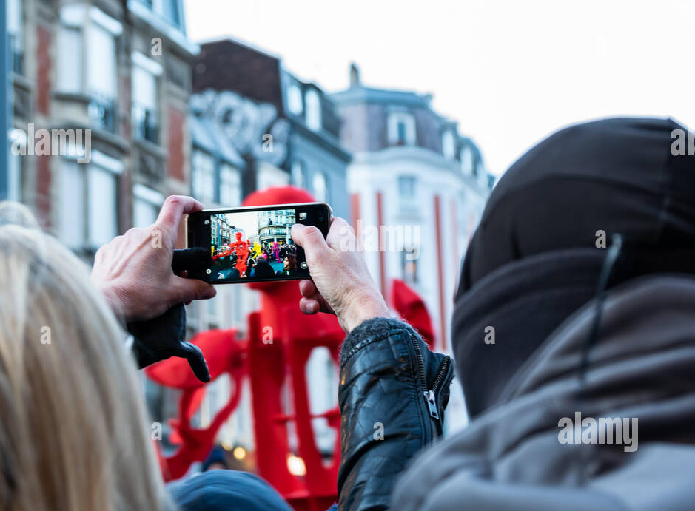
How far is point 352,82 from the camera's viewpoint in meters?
48.7

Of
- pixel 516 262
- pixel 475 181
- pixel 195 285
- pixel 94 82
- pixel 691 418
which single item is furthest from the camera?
pixel 475 181

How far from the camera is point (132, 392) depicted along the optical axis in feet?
4.13

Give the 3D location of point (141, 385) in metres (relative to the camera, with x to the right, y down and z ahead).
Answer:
(-0.25, 0.16, 1.28)

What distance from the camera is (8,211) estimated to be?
4.89ft

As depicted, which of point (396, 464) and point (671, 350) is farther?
point (396, 464)

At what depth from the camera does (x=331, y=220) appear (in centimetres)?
210

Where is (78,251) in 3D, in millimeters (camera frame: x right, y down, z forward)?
(-5135, -69, 20048)

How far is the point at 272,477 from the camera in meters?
7.11

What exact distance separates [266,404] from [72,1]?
16.1m

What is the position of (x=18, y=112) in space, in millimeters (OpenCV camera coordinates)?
(-6105, -2647, 19578)

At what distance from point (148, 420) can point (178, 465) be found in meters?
7.18

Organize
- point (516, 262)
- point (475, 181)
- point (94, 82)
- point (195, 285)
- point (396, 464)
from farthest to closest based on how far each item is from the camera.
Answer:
point (475, 181)
point (94, 82)
point (195, 285)
point (396, 464)
point (516, 262)

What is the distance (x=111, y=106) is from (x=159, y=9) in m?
4.28

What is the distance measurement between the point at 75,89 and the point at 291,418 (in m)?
15.7

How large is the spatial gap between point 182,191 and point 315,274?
23.6m

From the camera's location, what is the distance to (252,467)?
2759cm

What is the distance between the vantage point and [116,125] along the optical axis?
74.2 ft

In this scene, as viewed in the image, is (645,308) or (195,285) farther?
(195,285)

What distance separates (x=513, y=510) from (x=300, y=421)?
6171 mm

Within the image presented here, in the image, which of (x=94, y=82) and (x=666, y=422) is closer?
(x=666, y=422)

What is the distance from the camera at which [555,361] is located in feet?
3.76

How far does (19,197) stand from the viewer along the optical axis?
1920 cm
